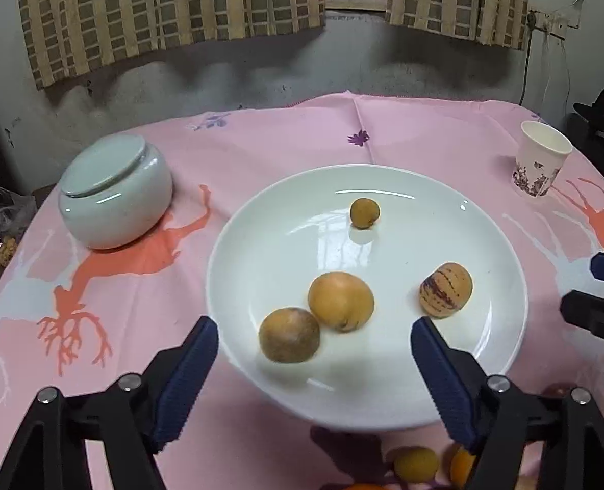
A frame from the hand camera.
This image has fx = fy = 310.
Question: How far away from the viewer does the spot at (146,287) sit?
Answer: 26.0 centimetres

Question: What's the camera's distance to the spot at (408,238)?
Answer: 28.3 centimetres

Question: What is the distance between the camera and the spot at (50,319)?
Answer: 23.1 centimetres

